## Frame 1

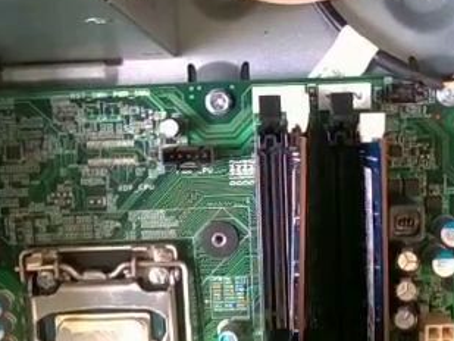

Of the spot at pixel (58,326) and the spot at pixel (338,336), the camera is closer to the spot at pixel (338,336).
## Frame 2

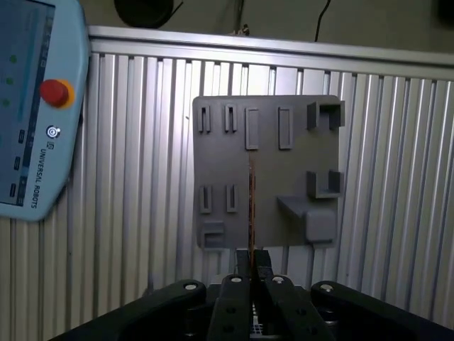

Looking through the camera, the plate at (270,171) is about 396 millimetres away.
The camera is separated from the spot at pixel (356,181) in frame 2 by 411 millimetres.
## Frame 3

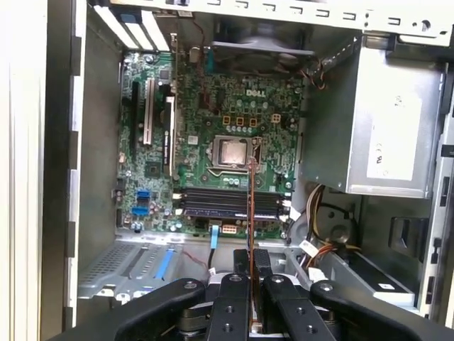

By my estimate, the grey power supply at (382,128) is 251 millimetres from the camera.
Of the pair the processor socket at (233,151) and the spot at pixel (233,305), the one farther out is the processor socket at (233,151).
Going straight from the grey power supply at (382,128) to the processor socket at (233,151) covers 189 millimetres.
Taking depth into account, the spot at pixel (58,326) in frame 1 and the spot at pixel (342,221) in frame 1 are 96 millimetres apart.
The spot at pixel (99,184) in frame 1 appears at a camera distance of 185 millimetres.
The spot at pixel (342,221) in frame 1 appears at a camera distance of 163 millimetres.
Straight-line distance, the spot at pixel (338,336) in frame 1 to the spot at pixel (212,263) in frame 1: 47 millimetres.
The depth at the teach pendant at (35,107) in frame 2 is 355 millimetres.
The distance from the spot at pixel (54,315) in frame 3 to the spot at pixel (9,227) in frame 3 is 239 millimetres.
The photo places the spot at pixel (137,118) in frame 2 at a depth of 390 millimetres.
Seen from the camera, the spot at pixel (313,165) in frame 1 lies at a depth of 157 millimetres.
